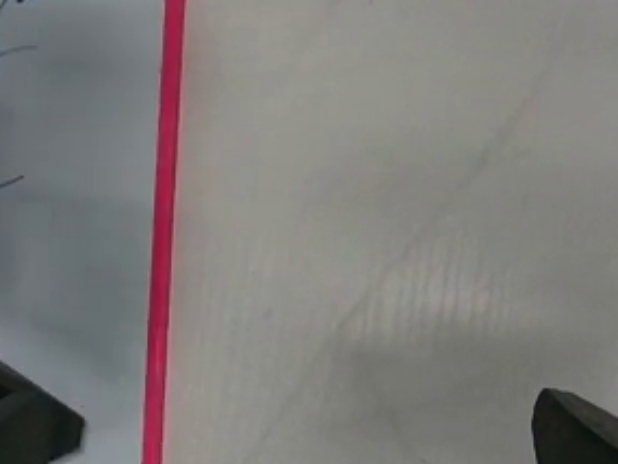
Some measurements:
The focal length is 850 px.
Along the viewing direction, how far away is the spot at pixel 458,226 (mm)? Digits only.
281
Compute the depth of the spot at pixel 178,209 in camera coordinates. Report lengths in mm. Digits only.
310
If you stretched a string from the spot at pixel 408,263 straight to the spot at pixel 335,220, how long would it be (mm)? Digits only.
30
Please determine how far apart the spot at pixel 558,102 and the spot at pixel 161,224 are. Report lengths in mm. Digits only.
143
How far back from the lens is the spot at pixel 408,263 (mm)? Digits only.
284
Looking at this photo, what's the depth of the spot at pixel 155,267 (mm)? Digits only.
309
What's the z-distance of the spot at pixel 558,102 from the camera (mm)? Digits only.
278
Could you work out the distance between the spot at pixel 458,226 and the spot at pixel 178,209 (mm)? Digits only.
101
